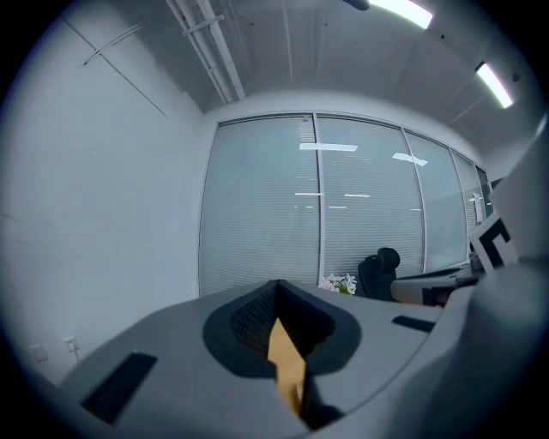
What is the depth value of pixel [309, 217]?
Roughly 98.3cm.
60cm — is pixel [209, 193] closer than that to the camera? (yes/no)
No.
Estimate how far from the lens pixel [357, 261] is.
Roughly 90.3cm.
